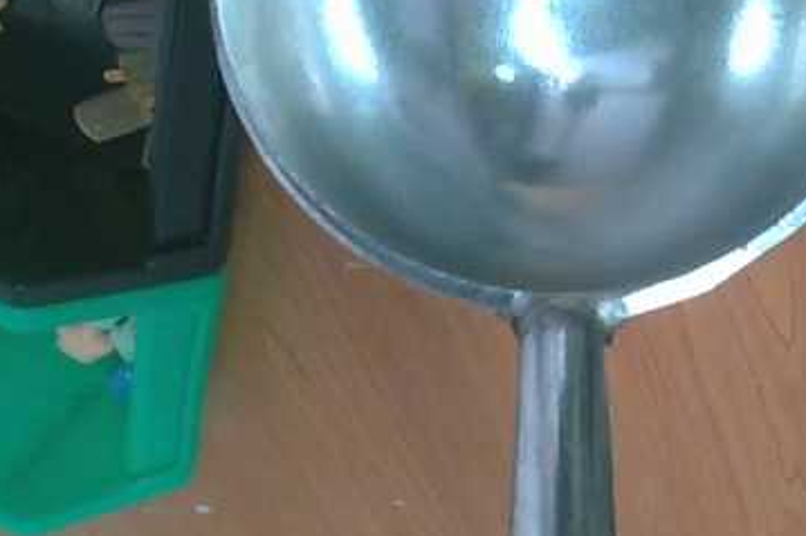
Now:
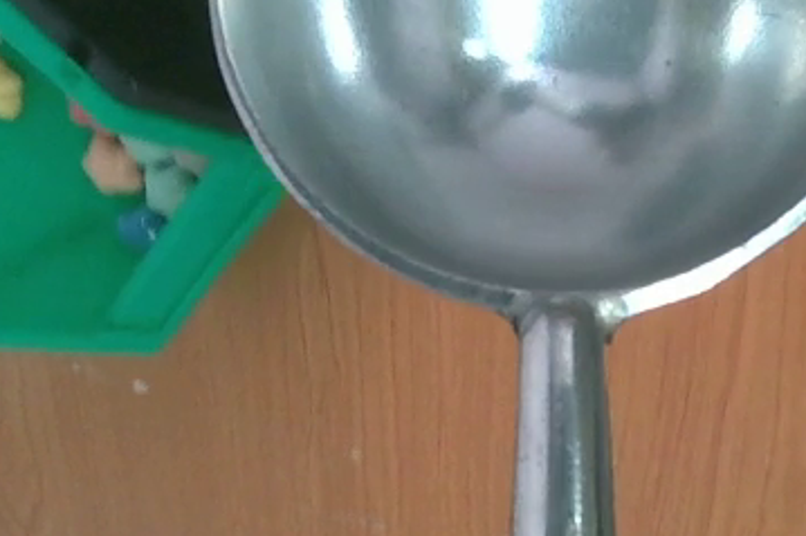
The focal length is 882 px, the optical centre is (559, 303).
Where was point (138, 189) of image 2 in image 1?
[110, 349]
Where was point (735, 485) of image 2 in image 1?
[734, 414]
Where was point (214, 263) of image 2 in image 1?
[190, 393]
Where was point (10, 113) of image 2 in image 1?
out of view
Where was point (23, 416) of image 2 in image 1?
out of view
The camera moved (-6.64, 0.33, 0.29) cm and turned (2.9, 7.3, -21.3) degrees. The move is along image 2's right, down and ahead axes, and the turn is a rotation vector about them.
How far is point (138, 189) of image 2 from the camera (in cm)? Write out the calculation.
In image 1: (110, 349)
Lens distortion: small
Corrected for the turn = (110, 349) rotated by (-2.9, -7.3, 21.3) degrees = (-32, 197)
Parallax in x = -32 - 138 = -170 px
Pixels from centre = -32 - 559 = -591 px
Depth = (focal length · move right - pixels from centre · move ahead) / parallax = (882 · (-6.64) - (-591) · 0.29) / (-170) = (-5856.48 - (-171.39)) / (-170) = -5685.09 / (-170) = 33.4 cm
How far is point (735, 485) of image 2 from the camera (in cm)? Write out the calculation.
In image 1: (734, 414)
Lens distortion: small
Corrected for the turn = (734, 414) rotated by (-2.9, -7.3, 21.3) degrees = (563, 492)
Parallax in x = 563 - 735 = -172 px
Pixels from centre = 563 - 559 = 4 px
Depth = (focal length · move right - pixels from centre · move ahead) / parallax = (882 · (-6.64) - 4 · 0.29) / (-172) = (-5856.48 - 1.16) / (-172) = -5857.64 / (-172) = 34.1 cm
